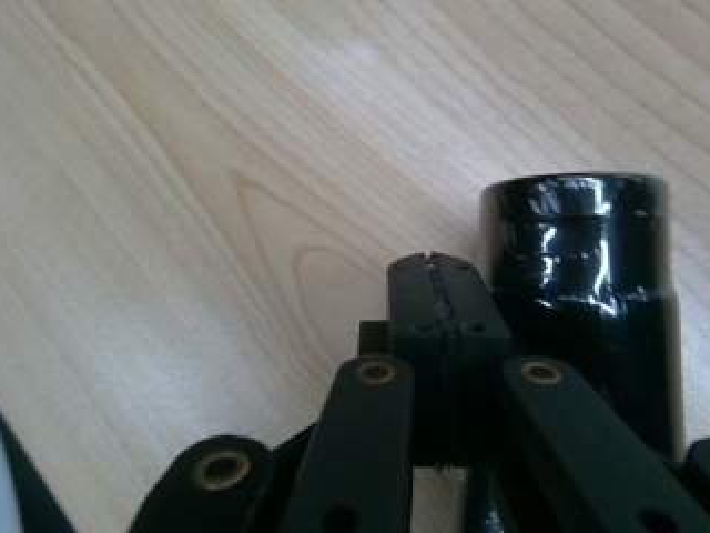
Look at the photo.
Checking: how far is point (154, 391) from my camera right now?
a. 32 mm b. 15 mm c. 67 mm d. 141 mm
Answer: d.
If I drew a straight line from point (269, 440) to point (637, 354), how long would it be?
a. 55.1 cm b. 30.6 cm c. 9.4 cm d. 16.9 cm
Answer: c.
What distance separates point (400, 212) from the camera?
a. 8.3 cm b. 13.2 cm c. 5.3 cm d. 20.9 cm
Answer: b.
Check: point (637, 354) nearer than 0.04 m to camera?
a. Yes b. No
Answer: b.
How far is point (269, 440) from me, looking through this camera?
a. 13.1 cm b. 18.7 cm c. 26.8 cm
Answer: a.
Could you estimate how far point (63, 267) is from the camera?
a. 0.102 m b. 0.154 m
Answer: b.
